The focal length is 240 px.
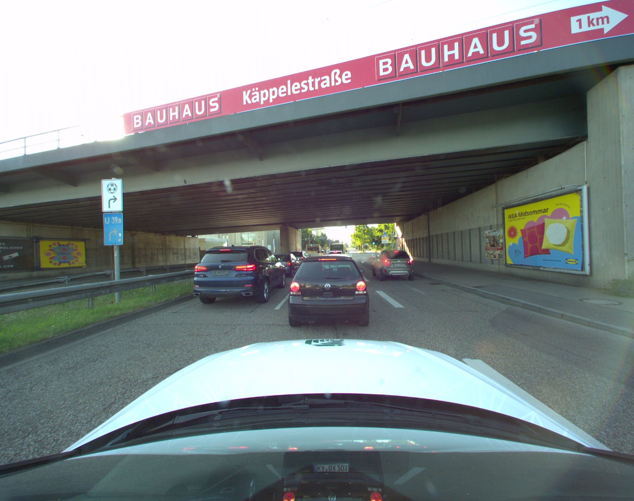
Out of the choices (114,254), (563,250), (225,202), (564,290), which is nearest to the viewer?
(564,290)

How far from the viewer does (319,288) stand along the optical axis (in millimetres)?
4493

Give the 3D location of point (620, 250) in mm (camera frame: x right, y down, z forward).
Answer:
(8212, 34, 6517)

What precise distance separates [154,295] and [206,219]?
716 inches

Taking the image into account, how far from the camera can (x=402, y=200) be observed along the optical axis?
1839 cm

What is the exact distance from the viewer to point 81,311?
575 cm

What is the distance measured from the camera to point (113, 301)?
717 centimetres

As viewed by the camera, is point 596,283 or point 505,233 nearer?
point 596,283

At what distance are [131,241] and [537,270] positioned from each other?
38561 mm

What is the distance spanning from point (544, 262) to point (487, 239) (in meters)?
3.88

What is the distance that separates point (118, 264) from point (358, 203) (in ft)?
95.9

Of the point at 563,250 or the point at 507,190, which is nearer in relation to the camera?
the point at 563,250

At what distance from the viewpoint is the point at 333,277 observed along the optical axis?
14.7 ft

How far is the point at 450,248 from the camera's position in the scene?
17.2m

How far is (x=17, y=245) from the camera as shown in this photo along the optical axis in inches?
772

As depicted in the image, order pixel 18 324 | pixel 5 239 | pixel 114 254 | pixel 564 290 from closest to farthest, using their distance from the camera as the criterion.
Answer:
1. pixel 18 324
2. pixel 564 290
3. pixel 5 239
4. pixel 114 254

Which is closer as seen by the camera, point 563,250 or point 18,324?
point 18,324

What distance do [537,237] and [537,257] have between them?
748 millimetres

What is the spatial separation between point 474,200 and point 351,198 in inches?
293

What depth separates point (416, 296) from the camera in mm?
7865

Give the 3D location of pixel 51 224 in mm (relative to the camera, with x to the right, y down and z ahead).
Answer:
(-25383, -2261, 22317)

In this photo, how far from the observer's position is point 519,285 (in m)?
8.28

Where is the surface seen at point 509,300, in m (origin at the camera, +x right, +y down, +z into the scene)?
(5.34, 1.45, 6.74)
